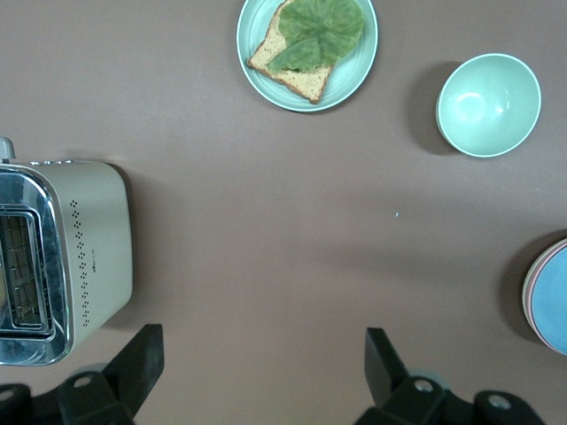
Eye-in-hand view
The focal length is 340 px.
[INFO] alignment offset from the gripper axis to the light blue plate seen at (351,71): Right: 4.1 inches / up: 9.6 inches
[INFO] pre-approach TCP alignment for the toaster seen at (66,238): Left: 9.8 inches / up: 0.6 inches
